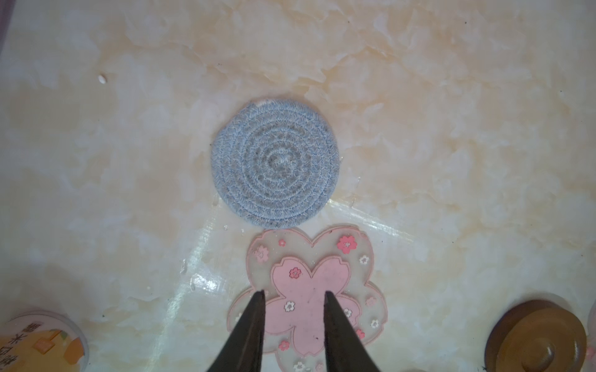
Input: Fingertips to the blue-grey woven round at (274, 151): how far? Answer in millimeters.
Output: 114mm
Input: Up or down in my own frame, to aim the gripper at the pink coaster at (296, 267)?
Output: Down
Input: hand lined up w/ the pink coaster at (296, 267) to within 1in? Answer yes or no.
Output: No
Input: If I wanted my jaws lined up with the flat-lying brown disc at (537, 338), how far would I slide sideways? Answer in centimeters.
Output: Right 25.6cm
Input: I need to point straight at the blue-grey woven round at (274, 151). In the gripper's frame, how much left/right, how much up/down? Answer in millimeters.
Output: Left 17mm and up 29mm
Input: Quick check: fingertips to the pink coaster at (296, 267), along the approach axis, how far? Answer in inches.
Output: 3.1in
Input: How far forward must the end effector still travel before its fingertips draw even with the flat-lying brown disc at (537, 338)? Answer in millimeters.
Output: 63mm
